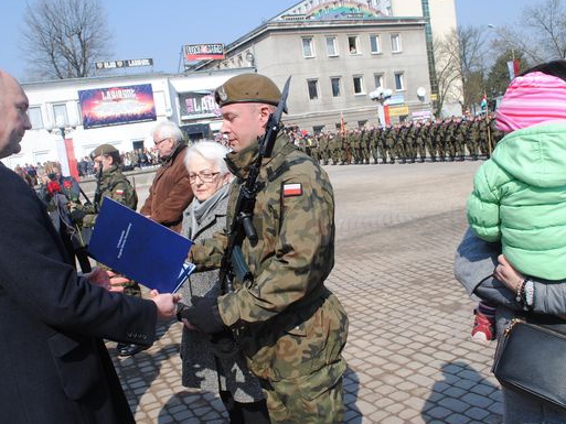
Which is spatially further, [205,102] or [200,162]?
[205,102]

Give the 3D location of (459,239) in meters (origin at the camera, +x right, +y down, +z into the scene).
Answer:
(2.63, 0.41, 7.99)

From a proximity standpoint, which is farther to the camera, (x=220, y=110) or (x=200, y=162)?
(x=200, y=162)

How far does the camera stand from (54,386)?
178 cm

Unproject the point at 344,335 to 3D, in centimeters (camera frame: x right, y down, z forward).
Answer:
(25, 51, 220)

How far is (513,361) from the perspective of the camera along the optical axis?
176 cm

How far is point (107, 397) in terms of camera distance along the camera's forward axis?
1.98 meters

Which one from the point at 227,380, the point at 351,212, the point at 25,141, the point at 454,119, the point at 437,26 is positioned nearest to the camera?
the point at 227,380

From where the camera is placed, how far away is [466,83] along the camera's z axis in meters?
57.4

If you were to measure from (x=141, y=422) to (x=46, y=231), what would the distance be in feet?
8.20

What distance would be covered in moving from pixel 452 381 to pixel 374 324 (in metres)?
1.36

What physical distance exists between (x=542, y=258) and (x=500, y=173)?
299mm

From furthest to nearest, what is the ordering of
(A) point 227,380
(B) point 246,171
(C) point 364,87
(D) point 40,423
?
1. (C) point 364,87
2. (A) point 227,380
3. (B) point 246,171
4. (D) point 40,423

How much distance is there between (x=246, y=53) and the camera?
1960 inches

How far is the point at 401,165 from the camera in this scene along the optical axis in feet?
70.8

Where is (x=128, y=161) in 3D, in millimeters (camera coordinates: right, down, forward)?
(-11124, -3655, 38555)

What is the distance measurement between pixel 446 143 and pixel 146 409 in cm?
1782

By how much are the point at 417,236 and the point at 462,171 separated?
8400mm

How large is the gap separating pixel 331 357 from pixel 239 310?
48cm

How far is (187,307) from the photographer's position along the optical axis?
215 centimetres

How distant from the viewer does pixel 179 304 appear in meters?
2.39

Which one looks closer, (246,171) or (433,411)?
(246,171)

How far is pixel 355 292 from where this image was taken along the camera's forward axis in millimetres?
6230
